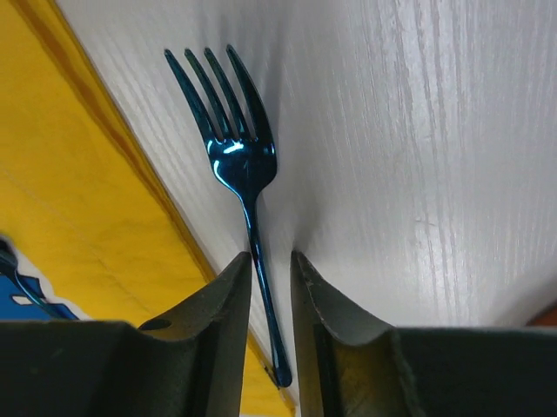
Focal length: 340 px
Quick one: depth of the blue fork at (x=235, y=155), in cm? 11.5
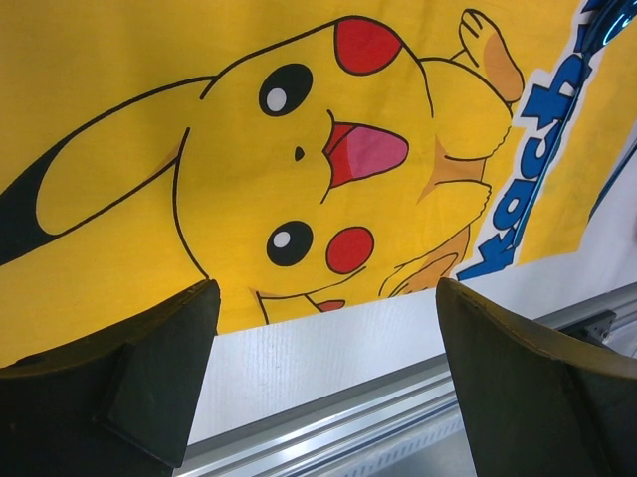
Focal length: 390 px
Quick one: depth of the yellow cloth at (x=101, y=60), in cm? 14.5
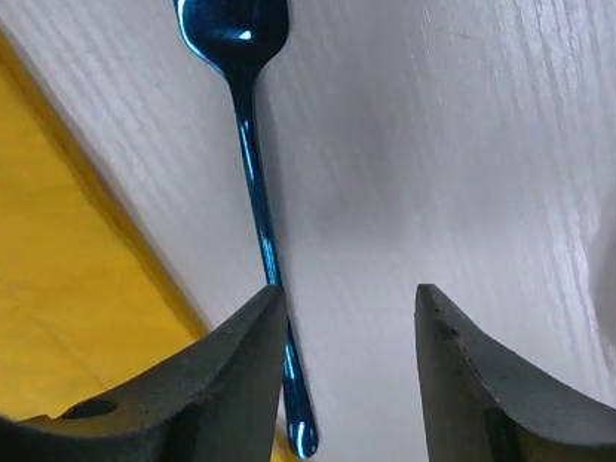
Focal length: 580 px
Quick one: depth of the fork at (x=233, y=5), in cm? 12.1
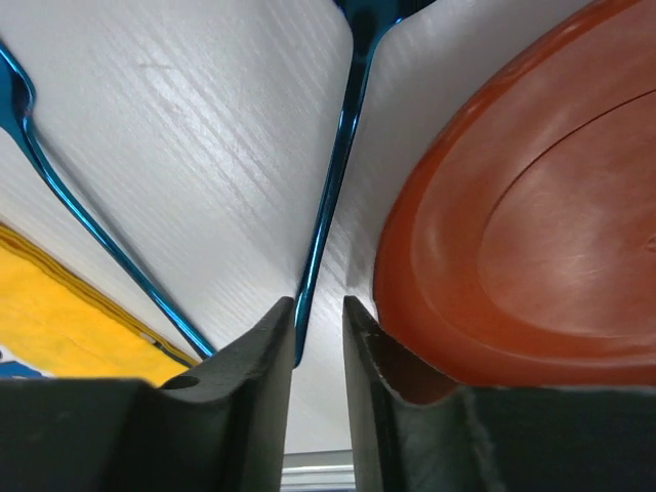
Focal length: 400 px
Quick one: depth of the spot at pixel (x=138, y=206), in cm? 13.0
